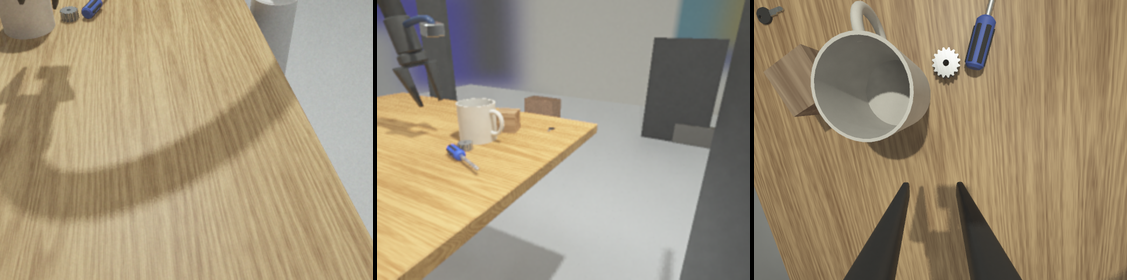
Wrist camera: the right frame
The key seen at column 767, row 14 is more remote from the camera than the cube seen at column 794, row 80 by 38 millimeters.
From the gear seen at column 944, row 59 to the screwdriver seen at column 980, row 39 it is 44 millimeters.
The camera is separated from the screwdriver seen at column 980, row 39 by 191 millimeters.
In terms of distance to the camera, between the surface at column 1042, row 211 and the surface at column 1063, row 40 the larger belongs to the surface at column 1042, row 211.
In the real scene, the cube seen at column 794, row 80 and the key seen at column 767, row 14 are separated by 125 millimeters, point to point.
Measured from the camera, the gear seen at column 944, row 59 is 204 millimeters away.
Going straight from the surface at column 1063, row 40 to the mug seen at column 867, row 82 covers 244 millimeters.
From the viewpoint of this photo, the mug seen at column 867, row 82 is 232 millimeters away.
